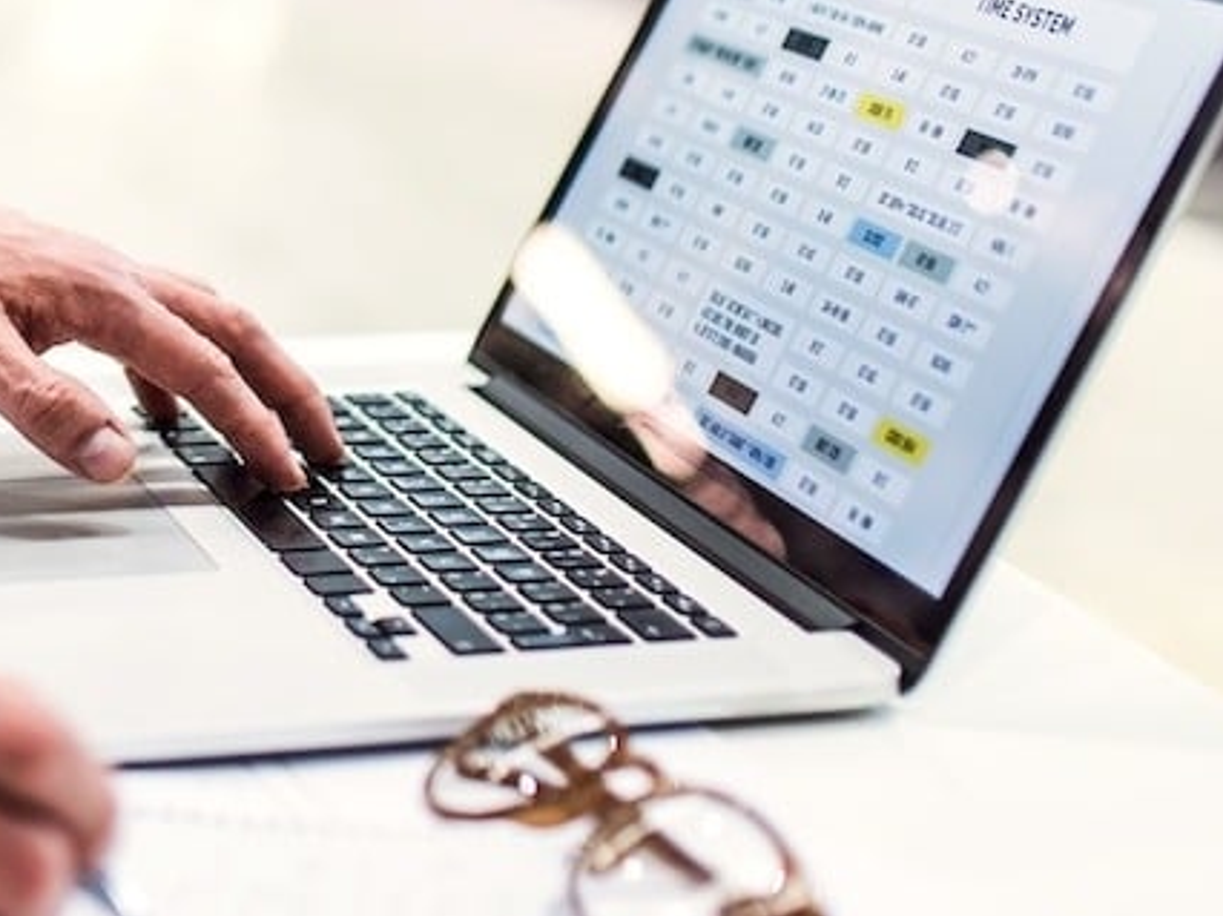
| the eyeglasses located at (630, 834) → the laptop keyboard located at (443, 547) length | 15.6 cm |
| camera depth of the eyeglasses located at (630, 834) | 85.5 cm |
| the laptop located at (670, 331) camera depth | 105.7 cm |
